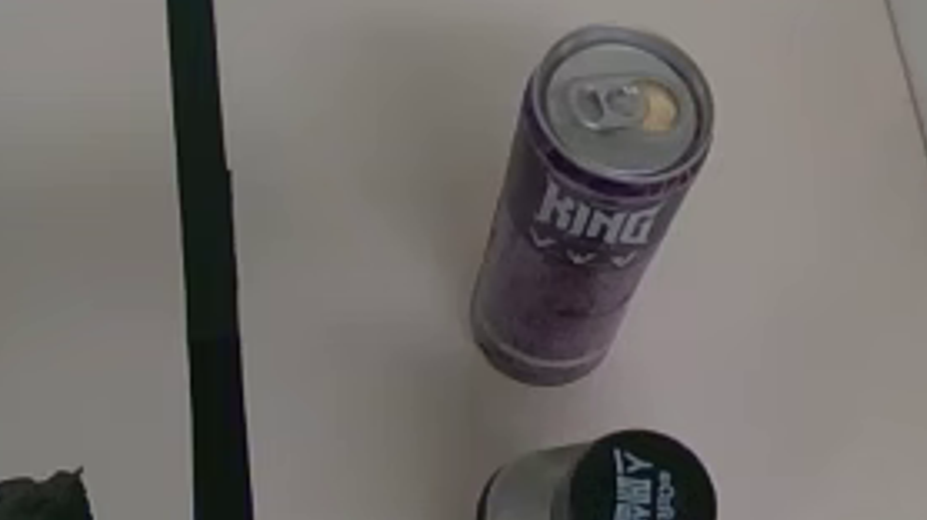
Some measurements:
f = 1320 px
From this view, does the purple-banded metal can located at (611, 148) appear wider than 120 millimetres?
No

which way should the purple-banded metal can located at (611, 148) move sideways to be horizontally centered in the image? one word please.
Left

